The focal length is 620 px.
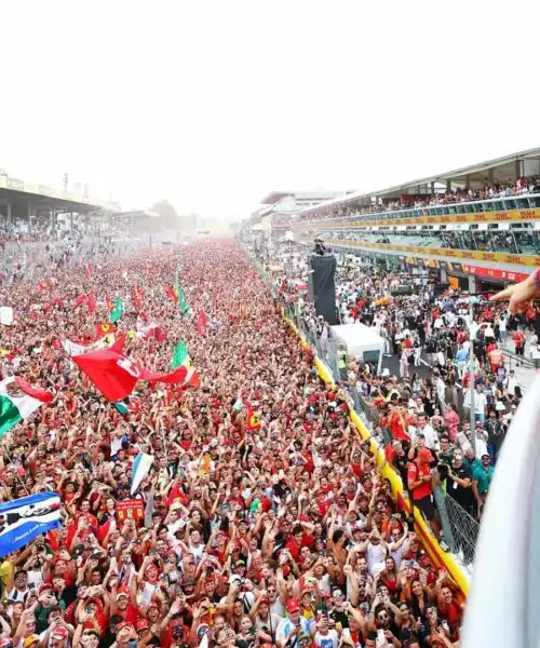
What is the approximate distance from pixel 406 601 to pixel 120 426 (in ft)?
18.1

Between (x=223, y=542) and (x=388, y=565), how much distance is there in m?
1.61

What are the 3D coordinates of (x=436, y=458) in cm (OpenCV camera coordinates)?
(190, 153, 709)

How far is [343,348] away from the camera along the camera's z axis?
49.5ft

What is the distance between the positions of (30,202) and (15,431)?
53.9 meters

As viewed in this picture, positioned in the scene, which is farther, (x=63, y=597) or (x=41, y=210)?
(x=41, y=210)

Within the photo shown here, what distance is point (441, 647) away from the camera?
453 cm

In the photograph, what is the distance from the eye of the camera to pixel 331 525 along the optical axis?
249 inches

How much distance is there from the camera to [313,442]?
29.3 ft

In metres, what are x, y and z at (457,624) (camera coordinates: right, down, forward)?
(1.51, 2.42, 5.01)

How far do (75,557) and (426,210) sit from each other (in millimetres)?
26426

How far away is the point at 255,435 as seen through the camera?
9.40 meters

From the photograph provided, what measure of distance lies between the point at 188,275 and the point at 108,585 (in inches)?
1359

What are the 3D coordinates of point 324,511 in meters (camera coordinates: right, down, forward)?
(0.60, 2.08, 6.89)

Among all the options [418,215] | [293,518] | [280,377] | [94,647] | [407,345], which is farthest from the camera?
[418,215]

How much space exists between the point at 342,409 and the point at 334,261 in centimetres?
834

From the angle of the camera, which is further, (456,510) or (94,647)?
(456,510)

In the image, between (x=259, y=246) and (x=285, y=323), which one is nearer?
(x=285, y=323)

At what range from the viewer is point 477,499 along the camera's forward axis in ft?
21.3

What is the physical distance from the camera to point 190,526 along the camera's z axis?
21.1 ft

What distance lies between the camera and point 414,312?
19562 mm

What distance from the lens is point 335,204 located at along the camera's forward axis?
184 feet

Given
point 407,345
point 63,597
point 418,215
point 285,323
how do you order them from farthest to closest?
point 418,215 > point 285,323 > point 407,345 > point 63,597
